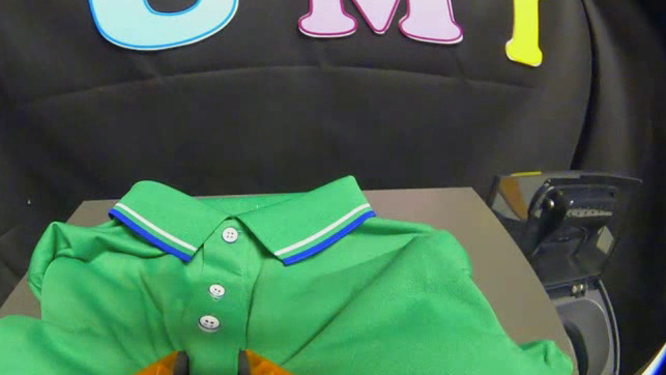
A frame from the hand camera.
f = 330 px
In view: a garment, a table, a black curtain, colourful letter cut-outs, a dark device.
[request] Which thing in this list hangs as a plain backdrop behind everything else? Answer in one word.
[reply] Curtain
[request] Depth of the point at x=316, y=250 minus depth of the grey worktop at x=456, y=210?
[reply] -8.6 centimetres
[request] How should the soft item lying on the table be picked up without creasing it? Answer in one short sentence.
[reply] Grip it gently by both shoulders and lift it evenly.
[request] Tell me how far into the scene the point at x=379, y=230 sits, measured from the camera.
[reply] 22.7 centimetres
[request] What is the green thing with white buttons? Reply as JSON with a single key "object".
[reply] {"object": "polo shirt"}
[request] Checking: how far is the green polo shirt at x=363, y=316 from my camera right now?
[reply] 16.6 centimetres
